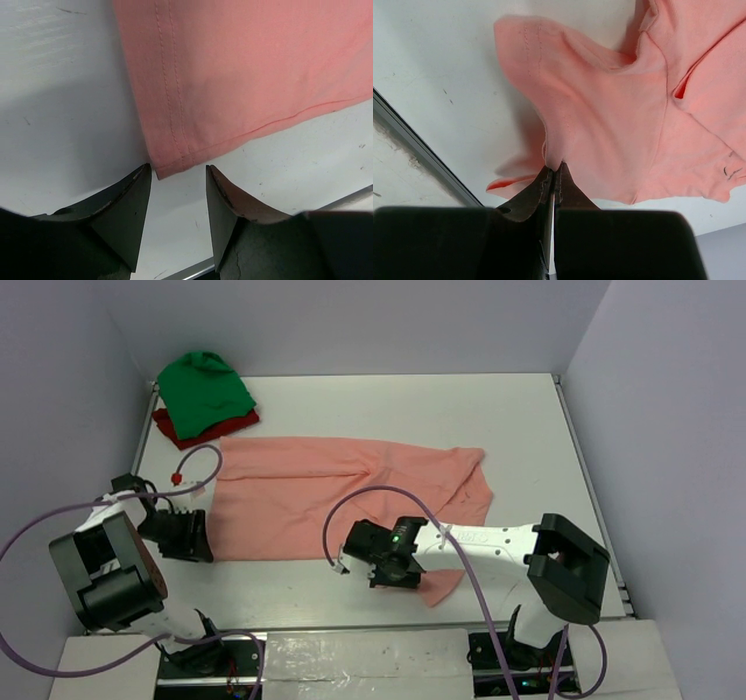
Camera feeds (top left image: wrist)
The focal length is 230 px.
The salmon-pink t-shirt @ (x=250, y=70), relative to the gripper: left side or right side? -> right
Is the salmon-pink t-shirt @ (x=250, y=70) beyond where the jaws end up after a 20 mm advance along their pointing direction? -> yes
